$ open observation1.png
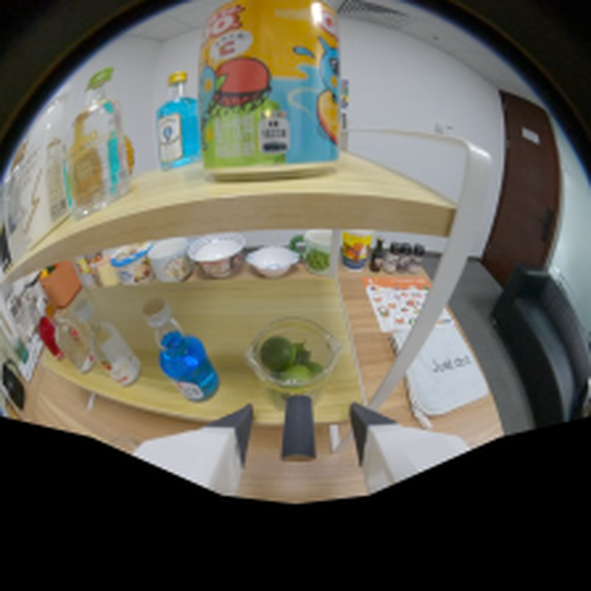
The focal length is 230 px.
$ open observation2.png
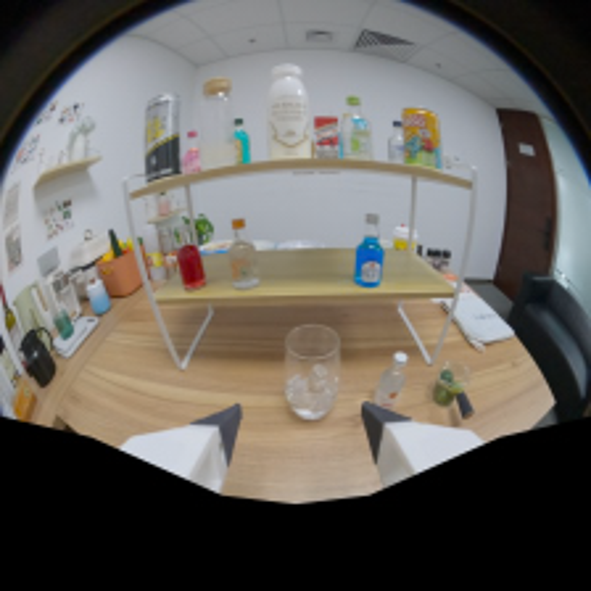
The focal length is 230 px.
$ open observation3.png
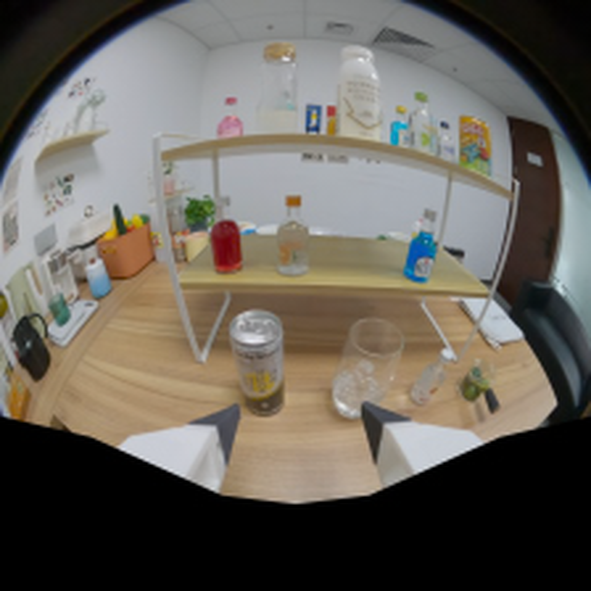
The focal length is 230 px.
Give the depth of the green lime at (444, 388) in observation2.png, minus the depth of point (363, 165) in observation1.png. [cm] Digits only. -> 16.5
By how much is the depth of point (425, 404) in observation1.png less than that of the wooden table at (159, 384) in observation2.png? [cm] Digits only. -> 6.0
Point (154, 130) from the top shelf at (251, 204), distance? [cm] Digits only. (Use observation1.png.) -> 224.1
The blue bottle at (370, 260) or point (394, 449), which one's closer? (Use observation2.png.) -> point (394, 449)
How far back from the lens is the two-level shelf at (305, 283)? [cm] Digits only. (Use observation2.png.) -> 32.9
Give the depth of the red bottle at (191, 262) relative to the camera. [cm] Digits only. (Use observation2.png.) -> 30.6
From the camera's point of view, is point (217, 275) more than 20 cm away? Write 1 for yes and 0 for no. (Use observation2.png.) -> 1
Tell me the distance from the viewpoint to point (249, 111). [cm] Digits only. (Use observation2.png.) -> 150.9
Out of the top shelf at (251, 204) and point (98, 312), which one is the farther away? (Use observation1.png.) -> point (98, 312)
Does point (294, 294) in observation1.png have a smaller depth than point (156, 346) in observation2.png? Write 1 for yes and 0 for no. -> 1
